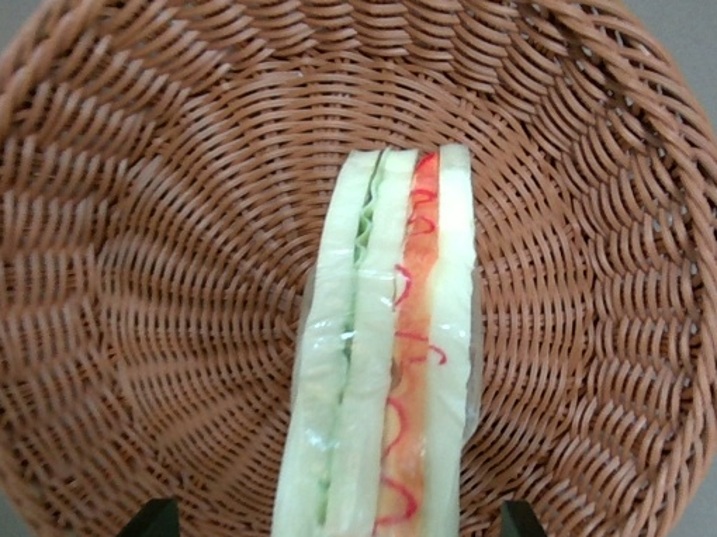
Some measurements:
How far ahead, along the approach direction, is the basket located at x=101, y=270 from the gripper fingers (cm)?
9.2cm

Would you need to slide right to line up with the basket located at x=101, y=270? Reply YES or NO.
NO

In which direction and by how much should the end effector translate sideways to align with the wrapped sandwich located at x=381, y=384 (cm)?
right 1.1cm

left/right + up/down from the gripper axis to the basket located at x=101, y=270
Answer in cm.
left 11.4cm and up 6.6cm

